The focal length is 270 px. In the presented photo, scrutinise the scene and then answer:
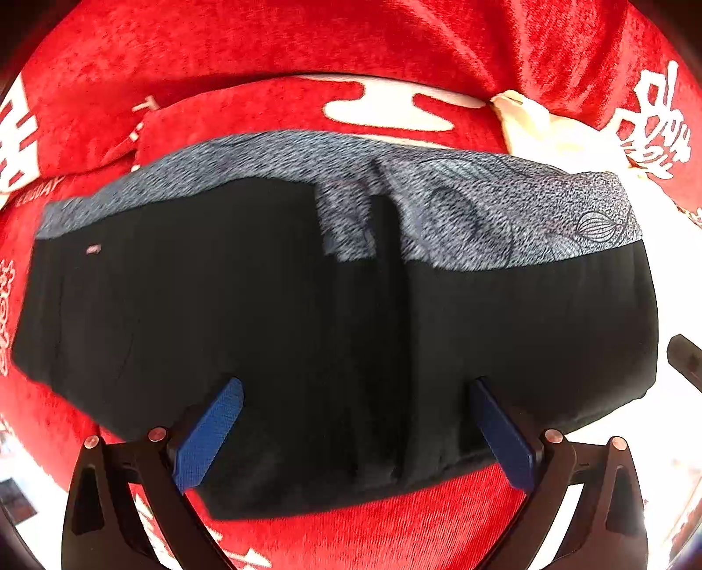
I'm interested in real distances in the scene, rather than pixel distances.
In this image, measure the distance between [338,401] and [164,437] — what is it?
71 millimetres

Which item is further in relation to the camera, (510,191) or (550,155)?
(550,155)

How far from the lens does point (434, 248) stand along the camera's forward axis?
0.114 meters

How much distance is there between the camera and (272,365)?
0.113 m

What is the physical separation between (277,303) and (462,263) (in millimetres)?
86

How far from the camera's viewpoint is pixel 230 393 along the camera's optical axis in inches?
3.77

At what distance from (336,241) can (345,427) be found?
8.2cm

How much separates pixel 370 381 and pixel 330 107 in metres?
0.194

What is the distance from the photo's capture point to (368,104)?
175 mm

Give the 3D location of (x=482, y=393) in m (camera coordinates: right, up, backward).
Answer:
(0.051, -0.037, -0.092)

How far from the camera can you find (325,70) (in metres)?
0.165

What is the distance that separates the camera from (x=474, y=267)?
4.62 inches

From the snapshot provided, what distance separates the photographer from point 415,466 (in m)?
0.095

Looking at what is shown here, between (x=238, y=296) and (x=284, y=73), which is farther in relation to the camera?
(x=284, y=73)

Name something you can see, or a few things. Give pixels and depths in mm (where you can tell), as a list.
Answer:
- red blanket (395,44)
- grey patterned waistband (483,211): 114 mm
- black pants (263,307): 119 mm

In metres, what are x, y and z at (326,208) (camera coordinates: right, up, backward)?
(-0.012, 0.043, -0.125)

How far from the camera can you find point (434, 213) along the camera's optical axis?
11.6 centimetres
